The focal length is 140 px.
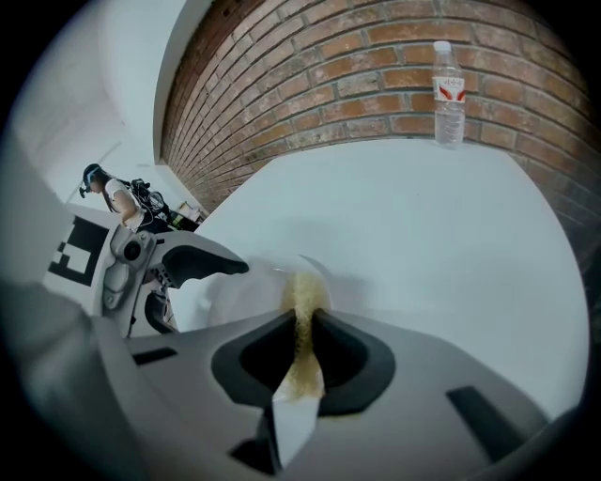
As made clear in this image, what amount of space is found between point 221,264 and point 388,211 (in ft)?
0.694

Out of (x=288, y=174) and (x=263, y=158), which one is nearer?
(x=288, y=174)

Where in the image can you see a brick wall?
(377, 67)

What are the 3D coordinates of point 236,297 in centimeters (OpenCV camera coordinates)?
(-8.8, 7.3, 15.8)

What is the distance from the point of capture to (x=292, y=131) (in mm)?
438

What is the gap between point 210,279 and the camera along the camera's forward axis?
19.9 centimetres

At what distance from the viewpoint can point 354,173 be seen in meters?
0.247

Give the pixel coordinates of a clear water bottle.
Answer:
(448, 85)

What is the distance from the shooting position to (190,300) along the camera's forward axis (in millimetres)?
187

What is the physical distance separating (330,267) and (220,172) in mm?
1134

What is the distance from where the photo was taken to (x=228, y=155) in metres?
0.703

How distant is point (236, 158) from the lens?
69.2cm

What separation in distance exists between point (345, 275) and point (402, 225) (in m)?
0.087

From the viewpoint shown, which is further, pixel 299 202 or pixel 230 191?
pixel 230 191

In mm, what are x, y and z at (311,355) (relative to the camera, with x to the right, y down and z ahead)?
(4, 98, 98)

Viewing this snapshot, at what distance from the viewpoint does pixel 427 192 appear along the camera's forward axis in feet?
0.506

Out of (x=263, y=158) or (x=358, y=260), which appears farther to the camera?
(x=263, y=158)

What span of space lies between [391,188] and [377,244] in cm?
10.7

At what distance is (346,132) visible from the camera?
0.360m
